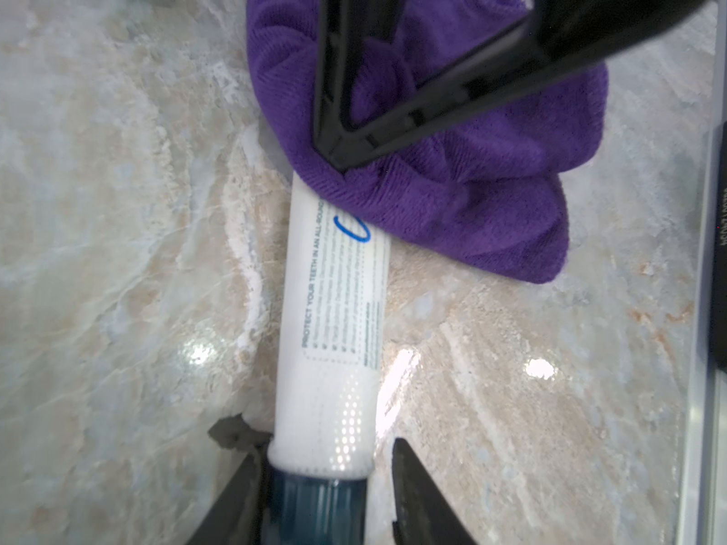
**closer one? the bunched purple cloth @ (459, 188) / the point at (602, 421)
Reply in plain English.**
Closer: the bunched purple cloth @ (459, 188)

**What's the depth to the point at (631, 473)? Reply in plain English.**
14.5 centimeters.

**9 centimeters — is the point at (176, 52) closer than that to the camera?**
No

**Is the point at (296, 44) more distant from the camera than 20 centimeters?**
No

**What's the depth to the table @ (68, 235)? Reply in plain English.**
It's about 8.9 centimeters away.

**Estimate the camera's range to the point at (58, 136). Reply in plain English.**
Roughly 9.5 centimeters from the viewpoint.

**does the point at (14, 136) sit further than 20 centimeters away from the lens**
No

